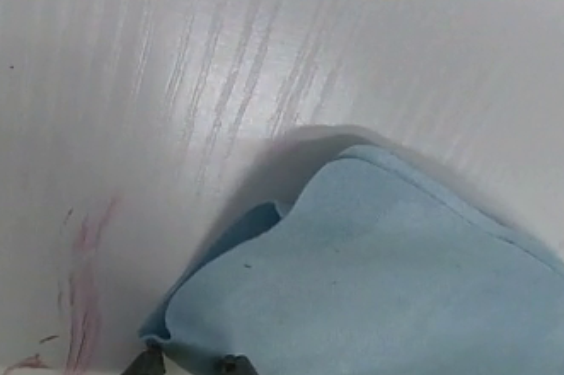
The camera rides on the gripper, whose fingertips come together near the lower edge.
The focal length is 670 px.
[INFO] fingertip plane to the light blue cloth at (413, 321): 15 mm.
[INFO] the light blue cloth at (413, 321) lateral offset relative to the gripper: 52 mm right.
